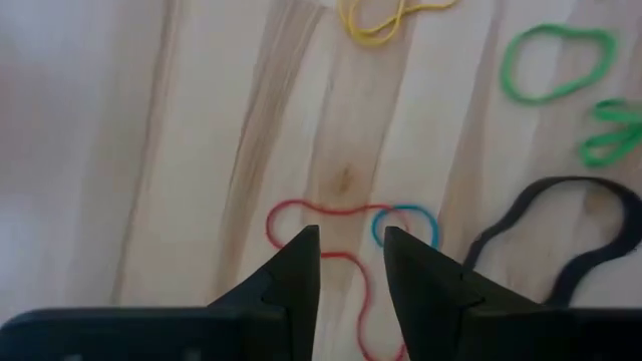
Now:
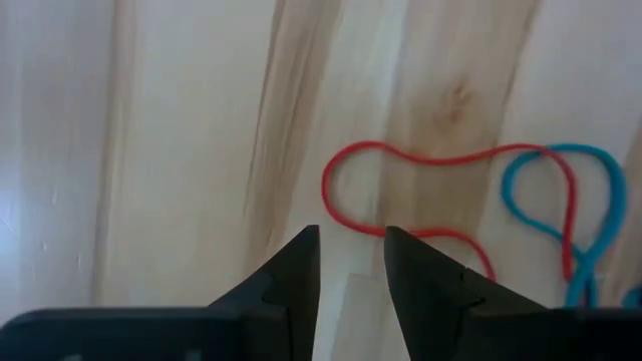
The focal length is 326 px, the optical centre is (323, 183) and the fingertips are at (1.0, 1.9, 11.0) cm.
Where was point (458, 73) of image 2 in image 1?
[346, 164]
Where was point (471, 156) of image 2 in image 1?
[354, 210]
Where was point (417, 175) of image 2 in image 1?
[322, 220]
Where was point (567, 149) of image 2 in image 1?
[406, 208]
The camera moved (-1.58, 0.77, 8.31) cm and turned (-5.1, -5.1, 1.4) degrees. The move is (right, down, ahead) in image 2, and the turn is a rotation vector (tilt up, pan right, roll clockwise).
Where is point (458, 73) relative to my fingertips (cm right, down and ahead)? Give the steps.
In image 1: (346, 164)
Lens distortion: small
Corrected for the turn = (346, 164) rotated by (5.1, 5.1, -1.4) degrees = (375, 133)
Shift in x = 375 - 458 = -83 px
Pixels from centre = 375 - 323 = 52 px
Depth = (focal length × move right - pixels from centre × move ahead) / shift = (326 × (-1.58) - 52 × 8.31) / (-83) = (-515.08 - 432.12) / (-83) = -947.2 / (-83) = 11.4 cm
Right of the camera = (x - centre x) × depth / focal length = (458 - 323) × 11.4 / 326 = 4.7 cm
Down from the camera = (y - centre y) × depth / focal length = (73 - 183) × 11.4 / 326 = -3.8 cm
Offset = (right, down, depth) - fingertips = (4.7, -3.8, 11.4) - (1.0, 1.9, 11.0) = (3.7, -5.7, 0.4) cm
Between the fingers? no
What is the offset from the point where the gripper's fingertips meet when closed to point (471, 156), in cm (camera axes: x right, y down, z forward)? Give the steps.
In image 1: (354, 210)
Lens distortion: small
Corrected for the turn = (354, 210) rotated by (5.1, 5.1, -1.4) degrees = (384, 180)
Shift in x = 384 - 471 = -87 px
Pixels from centre = 384 - 323 = 61 px
Depth = (focal length × move right - pixels from centre × move ahead) / shift = (326 × (-1.58) - 61 × 8.31) / (-87) = (-515.08 - 506.91) / (-87) = -1021.99 / (-87) = 11.7 cm
Right of the camera = (x - centre x) × depth / focal length = (471 - 323) × 11.7 / 326 = 5.3 cm
Down from the camera = (y - centre y) × depth / focal length = (156 - 183) × 11.7 / 326 = -1.0 cm
Offset = (right, down, depth) - fingertips = (5.3, -1.0, 11.7) - (1.0, 1.9, 11.0) = (4.3, -2.9, 0.7) cm
Between the fingers? no
